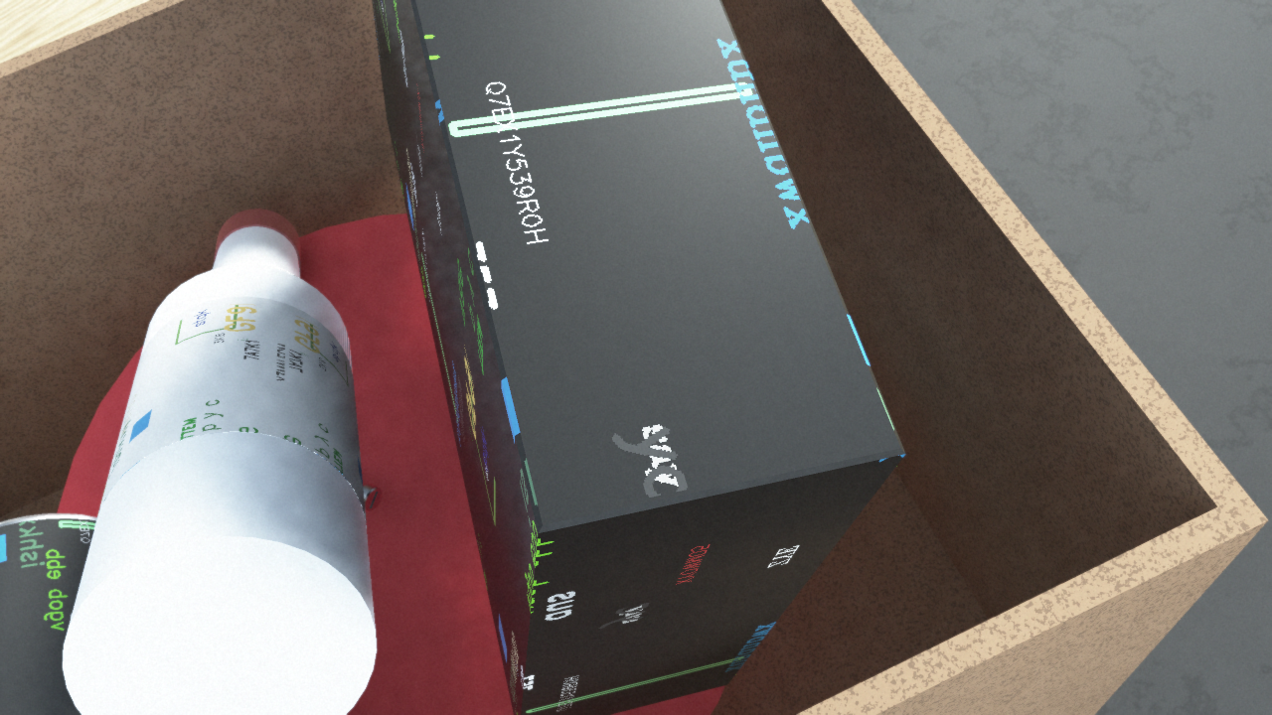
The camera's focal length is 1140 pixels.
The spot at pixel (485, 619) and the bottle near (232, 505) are 0.185 m apart.
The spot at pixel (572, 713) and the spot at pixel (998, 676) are 0.103 m apart.
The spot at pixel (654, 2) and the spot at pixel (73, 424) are 0.405 m apart.
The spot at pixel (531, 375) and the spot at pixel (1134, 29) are 0.521 m apart.
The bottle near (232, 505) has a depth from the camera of 0.228 m.
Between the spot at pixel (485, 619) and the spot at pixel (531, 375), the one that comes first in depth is the spot at pixel (531, 375).
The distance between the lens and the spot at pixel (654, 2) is 0.214 m.
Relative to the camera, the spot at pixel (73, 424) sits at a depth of 0.512 m.
